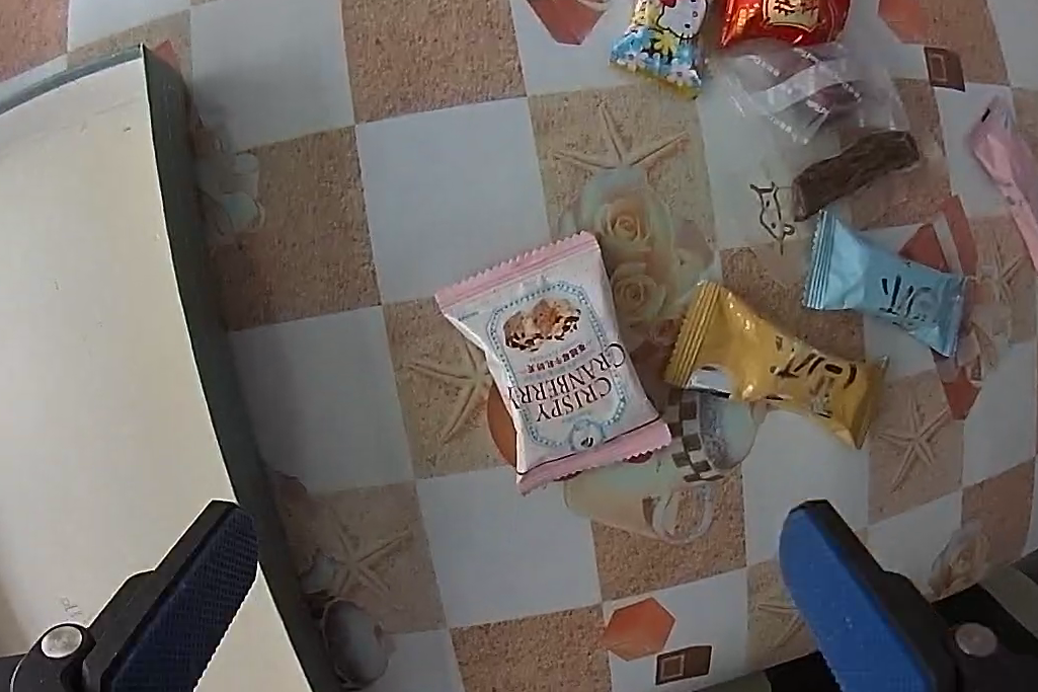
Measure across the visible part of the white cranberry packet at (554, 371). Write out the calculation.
Actual span ~ 8.1 cm
Edge pixels: (512, 259), (591, 469)
Span in the image = sqrt((591 - 512)**2 + (469 - 259)**2) = 224 px
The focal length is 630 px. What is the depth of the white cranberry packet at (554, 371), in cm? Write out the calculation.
Distance = focal length * actual span / span in the image = 630 * 8.1 / 224 = 22.8 cm
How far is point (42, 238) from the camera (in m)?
0.200
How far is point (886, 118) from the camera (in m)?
0.207
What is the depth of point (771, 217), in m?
0.231
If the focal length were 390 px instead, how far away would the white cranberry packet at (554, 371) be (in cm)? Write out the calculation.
Distance = focal length * actual span / span in the image = 390 * 8.1 / 224 = 14.1 cm
